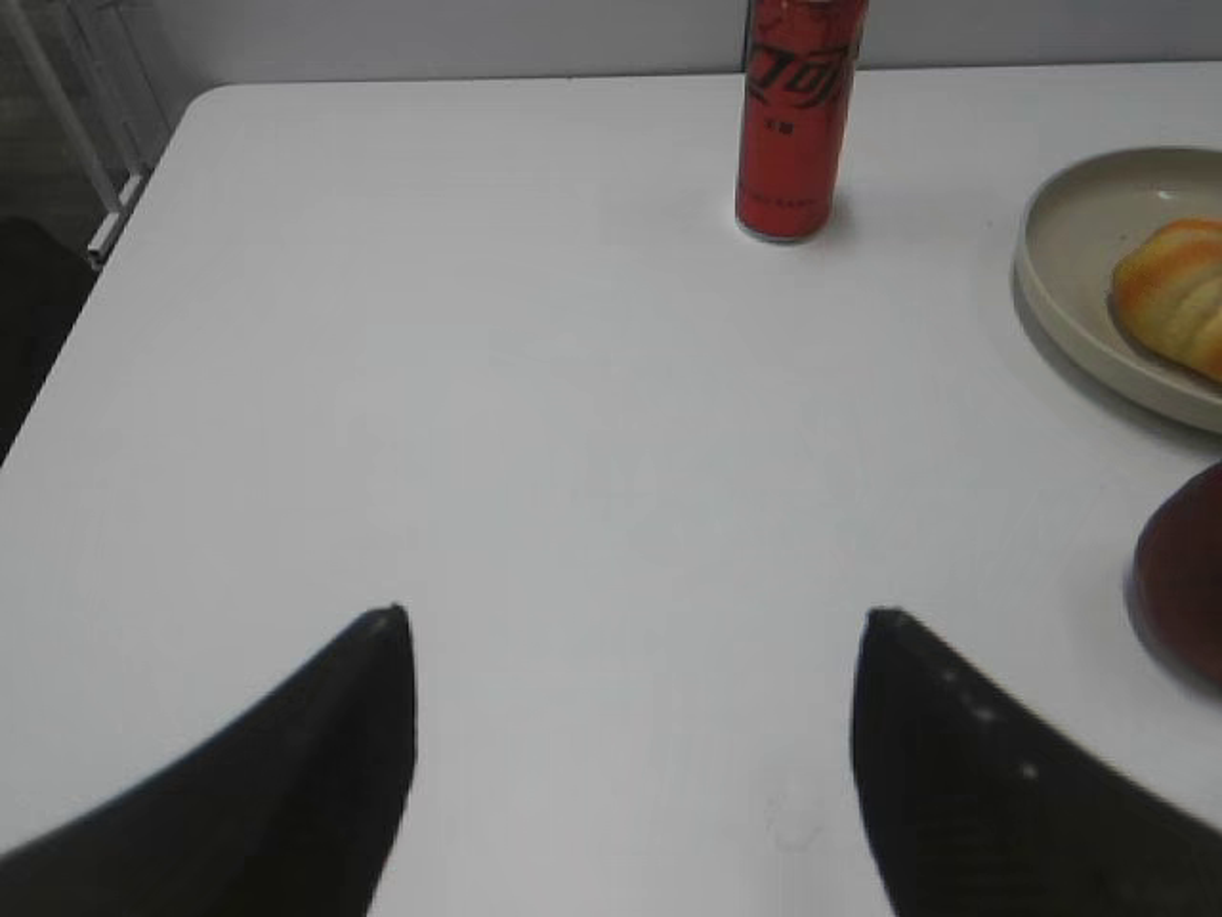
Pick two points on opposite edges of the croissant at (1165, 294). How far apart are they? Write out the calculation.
Actual size ~ 6.9 cm
Edges: (1165, 226), (1165, 360)
Size in the image = 360 - 226 = 134 px
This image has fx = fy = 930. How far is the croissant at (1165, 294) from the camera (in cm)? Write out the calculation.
Depth = focal length * actual size / size in the image = 930 * 6.9 / 134 = 47.9 cm
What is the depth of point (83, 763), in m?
0.357
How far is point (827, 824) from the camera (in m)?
0.334
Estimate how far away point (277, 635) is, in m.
0.391
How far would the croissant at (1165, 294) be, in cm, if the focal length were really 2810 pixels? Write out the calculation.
Depth = focal length * actual size / size in the image = 2810 * 6.9 / 134 = 144.7 cm
